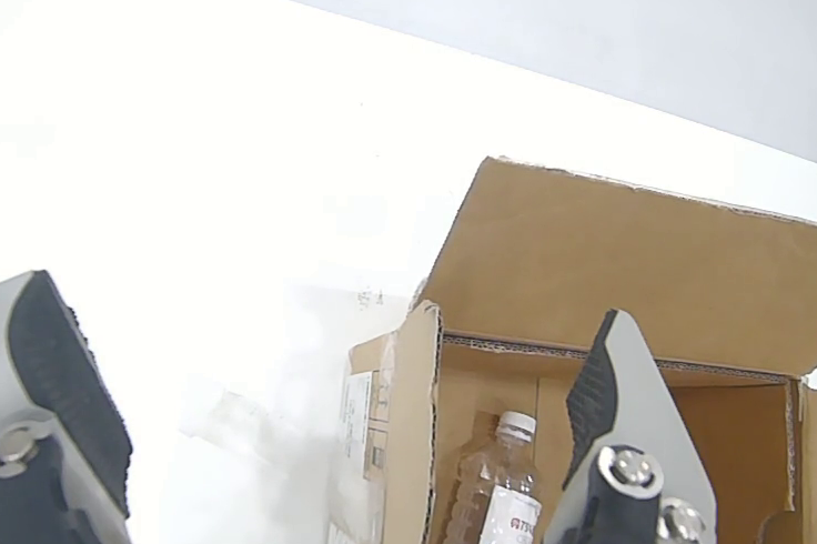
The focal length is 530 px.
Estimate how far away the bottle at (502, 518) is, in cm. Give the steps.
Real span ≈ 6.4 cm
Edges: (453, 506), (534, 526)
Apparent span = √((534 − 453)² + (526 − 506)²) = 83 px
Distance from the camera = focal length × real span / apparent span = 530 × 6.4 / 83 = 40.9 cm
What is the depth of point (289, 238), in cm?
48.1
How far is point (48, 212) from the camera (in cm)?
44.4
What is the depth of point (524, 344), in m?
0.332
